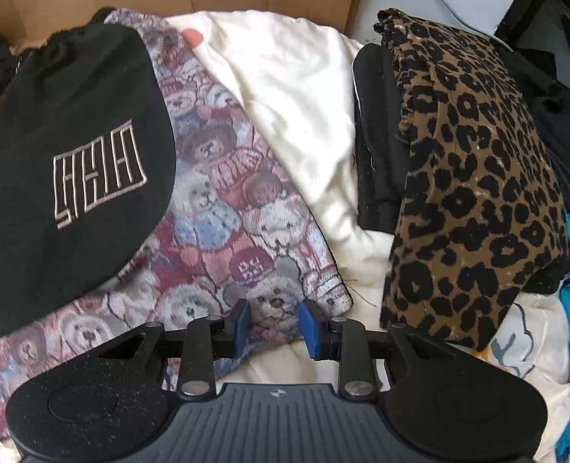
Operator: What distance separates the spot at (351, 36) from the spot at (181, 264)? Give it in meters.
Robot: Roughly 0.340 meters.
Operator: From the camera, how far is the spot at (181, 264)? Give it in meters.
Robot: Roughly 0.158 meters.
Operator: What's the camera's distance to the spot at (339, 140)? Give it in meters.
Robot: Roughly 0.199 meters.
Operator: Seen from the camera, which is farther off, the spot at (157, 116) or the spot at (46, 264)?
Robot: The spot at (157, 116).
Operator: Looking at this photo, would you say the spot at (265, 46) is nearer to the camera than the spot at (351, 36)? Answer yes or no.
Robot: Yes.
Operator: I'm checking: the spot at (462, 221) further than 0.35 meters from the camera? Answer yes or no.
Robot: No.
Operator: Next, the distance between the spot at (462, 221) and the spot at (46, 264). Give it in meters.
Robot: Roughly 0.280 meters.
